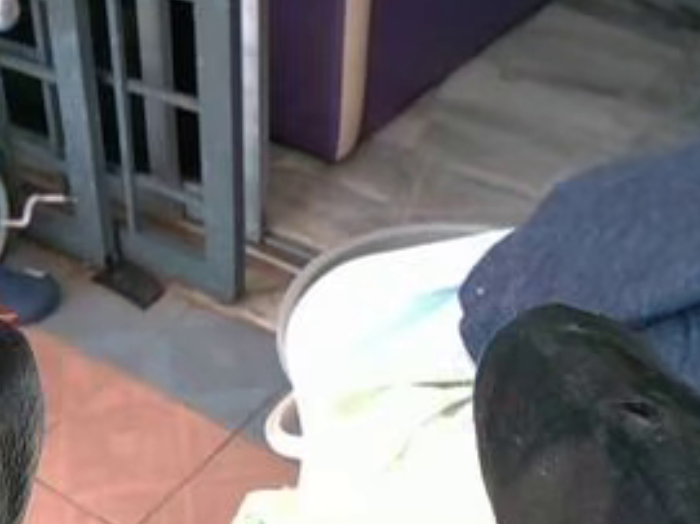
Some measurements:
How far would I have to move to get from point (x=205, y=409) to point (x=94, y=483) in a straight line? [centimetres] approximately 15.5 centimetres
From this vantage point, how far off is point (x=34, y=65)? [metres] approximately 1.234 metres
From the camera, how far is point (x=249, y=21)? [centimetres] approximately 123.8 centimetres
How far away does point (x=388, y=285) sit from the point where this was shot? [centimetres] approximately 36.3 centimetres
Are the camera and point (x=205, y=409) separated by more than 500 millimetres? yes
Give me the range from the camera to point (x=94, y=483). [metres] approximately 1.079 metres
